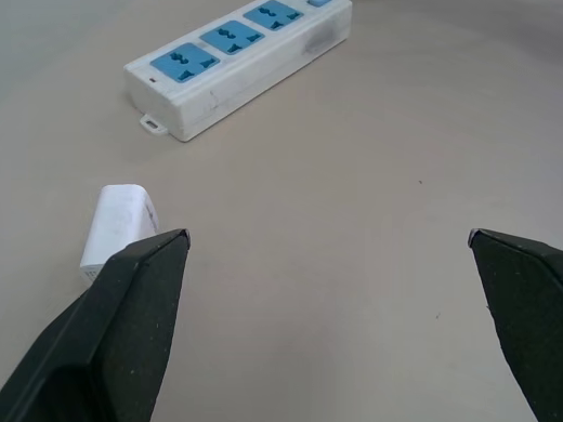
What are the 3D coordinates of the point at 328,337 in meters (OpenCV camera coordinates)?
(0.021, 0.056, 0.187)

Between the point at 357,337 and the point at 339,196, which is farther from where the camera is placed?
the point at 339,196

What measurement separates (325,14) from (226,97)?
4.07 inches

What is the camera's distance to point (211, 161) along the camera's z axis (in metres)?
0.257

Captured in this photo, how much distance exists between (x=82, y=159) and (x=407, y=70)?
9.08 inches

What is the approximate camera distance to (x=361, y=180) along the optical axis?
0.814 ft

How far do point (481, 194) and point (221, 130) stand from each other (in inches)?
6.35

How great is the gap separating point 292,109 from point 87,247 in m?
0.160

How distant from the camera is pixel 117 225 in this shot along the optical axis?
0.189 metres

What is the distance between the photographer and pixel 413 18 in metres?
0.355

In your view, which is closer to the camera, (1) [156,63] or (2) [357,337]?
(2) [357,337]

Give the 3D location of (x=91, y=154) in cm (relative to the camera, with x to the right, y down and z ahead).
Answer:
(-11.5, -3.4, 26.0)

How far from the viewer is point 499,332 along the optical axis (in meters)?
0.089

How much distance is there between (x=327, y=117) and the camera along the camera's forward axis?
28.1 cm

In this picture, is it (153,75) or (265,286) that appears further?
(153,75)

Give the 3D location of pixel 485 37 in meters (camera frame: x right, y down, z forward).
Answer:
(0.165, -0.141, 0.341)

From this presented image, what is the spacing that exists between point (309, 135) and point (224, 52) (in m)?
0.077

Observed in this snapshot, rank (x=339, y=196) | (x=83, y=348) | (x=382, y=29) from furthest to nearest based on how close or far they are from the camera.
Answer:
1. (x=382, y=29)
2. (x=339, y=196)
3. (x=83, y=348)

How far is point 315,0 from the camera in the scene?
1.024ft

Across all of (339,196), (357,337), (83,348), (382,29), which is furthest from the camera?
(382,29)

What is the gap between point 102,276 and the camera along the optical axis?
0.234ft

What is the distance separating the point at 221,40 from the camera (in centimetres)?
28.3

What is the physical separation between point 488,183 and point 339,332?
0.133 metres
